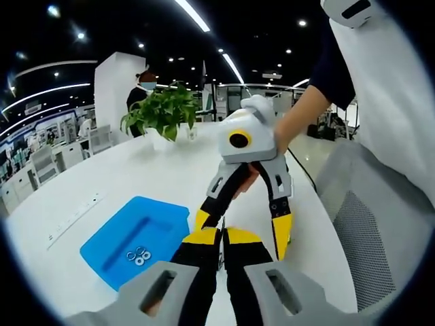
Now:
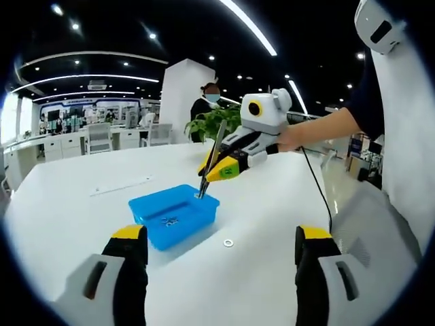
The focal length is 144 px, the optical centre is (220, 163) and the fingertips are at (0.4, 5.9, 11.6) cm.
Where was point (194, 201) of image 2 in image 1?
[154, 213]
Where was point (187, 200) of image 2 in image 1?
[145, 214]
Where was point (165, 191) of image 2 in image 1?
[117, 214]
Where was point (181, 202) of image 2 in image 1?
[139, 220]
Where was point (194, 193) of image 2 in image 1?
[152, 204]
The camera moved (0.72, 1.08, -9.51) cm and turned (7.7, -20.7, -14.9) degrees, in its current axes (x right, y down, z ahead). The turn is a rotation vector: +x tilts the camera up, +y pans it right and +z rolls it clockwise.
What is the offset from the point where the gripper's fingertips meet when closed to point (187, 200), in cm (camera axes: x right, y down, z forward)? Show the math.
In image 1: (145, 214)
Lens distortion: too large to triangulate
Depth by eye ≈ 36.6 cm
Right of the camera ≈ -8.8 cm
Down from the camera ≈ 9.7 cm
From the fingertips = (right, down, depth) - fingertips = (-8.8, 9.7, 36.6) - (0.4, 5.9, 11.6) = (-9.2, 3.8, 25.0) cm
Between the fingers? no
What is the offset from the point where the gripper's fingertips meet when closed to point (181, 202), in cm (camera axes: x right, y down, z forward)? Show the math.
In image 1: (139, 220)
Lens distortion: too large to triangulate
Depth by eye ≈ 35.9 cm
Right of the camera ≈ -10.4 cm
Down from the camera ≈ 10.1 cm
From the fingertips = (right, down, depth) - fingertips = (-10.4, 10.1, 35.9) - (0.4, 5.9, 11.6) = (-10.8, 4.2, 24.3) cm
Between the fingers? no
